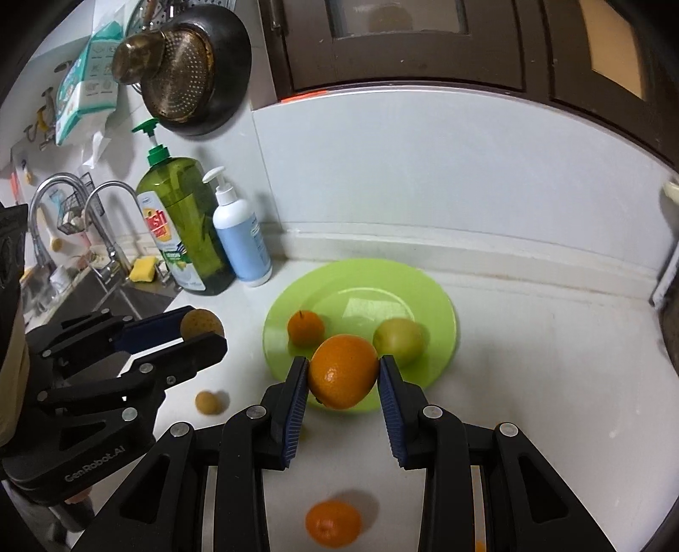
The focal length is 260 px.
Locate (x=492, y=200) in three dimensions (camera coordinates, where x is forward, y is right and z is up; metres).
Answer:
(0.281, 0.192, 0.117)

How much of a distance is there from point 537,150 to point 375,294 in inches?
11.25

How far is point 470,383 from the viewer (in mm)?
234

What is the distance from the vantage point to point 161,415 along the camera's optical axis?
237mm

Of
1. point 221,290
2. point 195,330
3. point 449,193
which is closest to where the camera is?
point 195,330

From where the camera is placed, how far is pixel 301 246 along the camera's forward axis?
412 mm

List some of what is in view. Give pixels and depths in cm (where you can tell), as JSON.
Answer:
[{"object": "small brown fruit", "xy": [208, 401], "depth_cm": 23.1}, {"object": "yellow-green apple", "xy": [399, 336], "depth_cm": 23.4}, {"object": "plate", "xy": [437, 306], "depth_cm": 29.3}, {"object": "small tangerine", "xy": [304, 327], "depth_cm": 27.3}, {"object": "sink", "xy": [93, 297]}]

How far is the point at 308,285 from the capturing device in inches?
13.81

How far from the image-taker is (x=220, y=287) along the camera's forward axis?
1.278ft

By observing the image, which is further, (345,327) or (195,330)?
(345,327)

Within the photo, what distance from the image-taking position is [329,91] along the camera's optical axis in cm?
27.4

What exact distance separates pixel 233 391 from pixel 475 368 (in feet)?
0.877

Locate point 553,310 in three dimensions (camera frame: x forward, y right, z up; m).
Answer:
(0.276, 0.291, -0.025)

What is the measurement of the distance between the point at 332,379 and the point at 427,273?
296 mm

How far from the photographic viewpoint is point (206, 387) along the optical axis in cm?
26.8

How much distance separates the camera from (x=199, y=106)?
250 mm

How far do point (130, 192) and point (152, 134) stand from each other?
127mm

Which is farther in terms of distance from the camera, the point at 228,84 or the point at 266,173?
the point at 266,173
